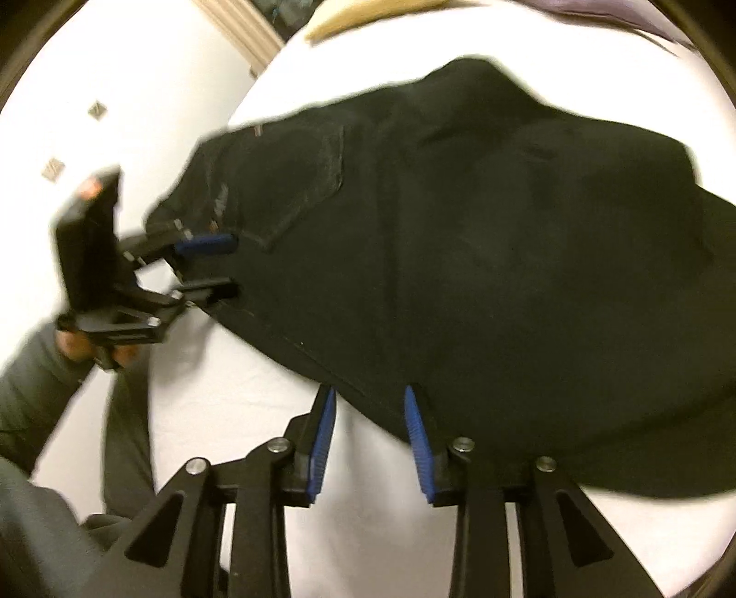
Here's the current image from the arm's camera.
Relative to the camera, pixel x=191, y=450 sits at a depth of 16.2 cm.
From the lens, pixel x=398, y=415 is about 12.3 cm away.
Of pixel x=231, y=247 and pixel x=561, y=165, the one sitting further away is pixel x=231, y=247.
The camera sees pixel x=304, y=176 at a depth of 20.5 cm.
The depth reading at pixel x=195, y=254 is 19.1 cm.
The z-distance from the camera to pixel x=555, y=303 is 11.7 cm.
